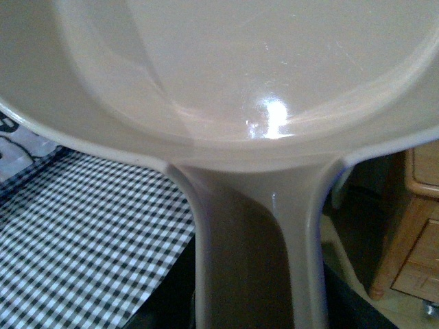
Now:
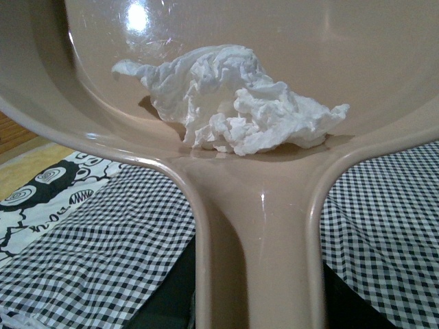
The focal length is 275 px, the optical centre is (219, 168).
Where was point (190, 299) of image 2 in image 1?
on the gripper
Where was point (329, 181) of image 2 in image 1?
moved
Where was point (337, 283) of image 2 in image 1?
on the gripper
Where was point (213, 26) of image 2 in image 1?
out of view
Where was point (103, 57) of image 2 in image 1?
out of view
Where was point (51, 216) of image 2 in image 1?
out of view
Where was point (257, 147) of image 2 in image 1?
out of view
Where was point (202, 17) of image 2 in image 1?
out of view
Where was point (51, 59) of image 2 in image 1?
out of view
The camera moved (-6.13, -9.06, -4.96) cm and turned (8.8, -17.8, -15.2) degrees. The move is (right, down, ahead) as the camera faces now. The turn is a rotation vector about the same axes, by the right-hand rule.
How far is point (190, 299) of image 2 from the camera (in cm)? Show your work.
In image 1: it moves with the camera, so can't triangulate
Estimated depth ≈ 6.5 cm
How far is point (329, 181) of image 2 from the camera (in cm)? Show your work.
In image 1: it moved, so can't triangulate
Estimated depth ≈ 6.7 cm
